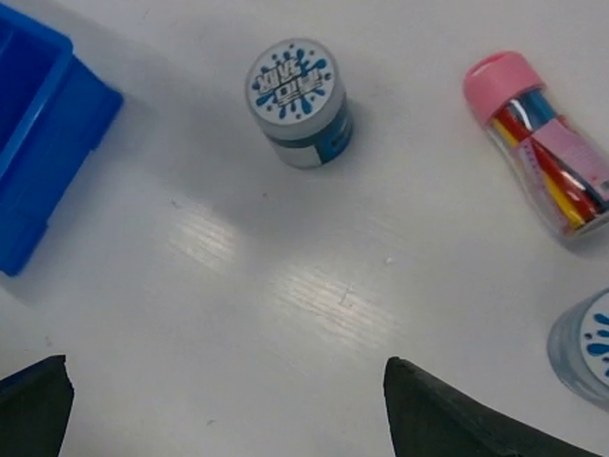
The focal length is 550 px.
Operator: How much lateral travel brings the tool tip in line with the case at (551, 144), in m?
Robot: 0.189 right
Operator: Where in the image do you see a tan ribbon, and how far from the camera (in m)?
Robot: not visible
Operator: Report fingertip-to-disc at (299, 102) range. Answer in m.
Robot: 0.258
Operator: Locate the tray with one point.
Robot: (11, 207)
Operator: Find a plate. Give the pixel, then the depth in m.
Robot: not in frame
